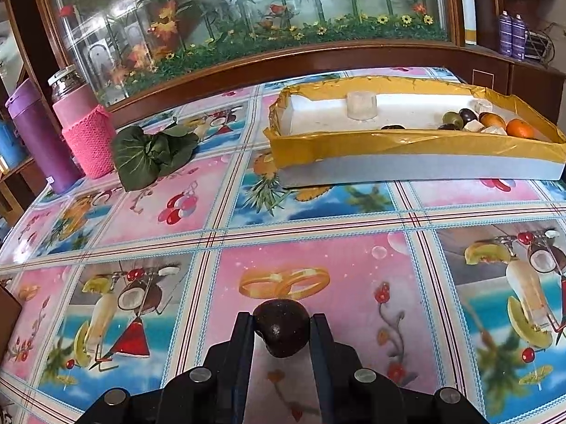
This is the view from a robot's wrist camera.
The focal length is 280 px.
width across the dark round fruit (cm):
2.4
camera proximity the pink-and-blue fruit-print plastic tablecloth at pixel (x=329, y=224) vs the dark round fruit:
dark round fruit
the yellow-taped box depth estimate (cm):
18.4
